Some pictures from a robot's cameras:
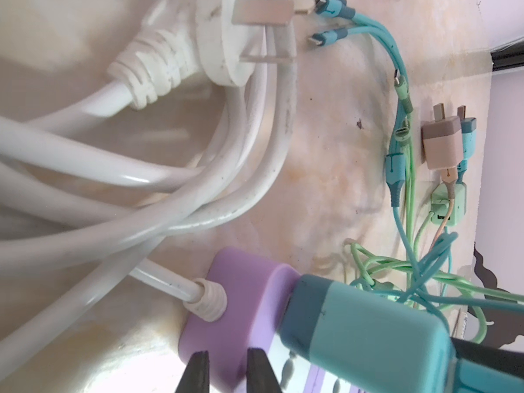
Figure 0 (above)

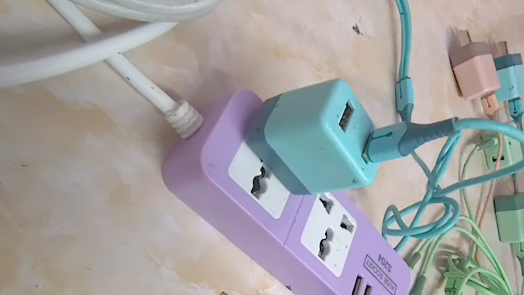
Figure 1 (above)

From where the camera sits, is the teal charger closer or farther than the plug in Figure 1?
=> Closer.
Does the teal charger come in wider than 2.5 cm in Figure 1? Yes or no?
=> Yes.
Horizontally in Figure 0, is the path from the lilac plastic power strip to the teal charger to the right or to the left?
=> Right.
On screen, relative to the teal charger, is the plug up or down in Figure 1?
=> Up.
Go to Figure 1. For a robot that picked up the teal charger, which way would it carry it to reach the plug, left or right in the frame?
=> Right.
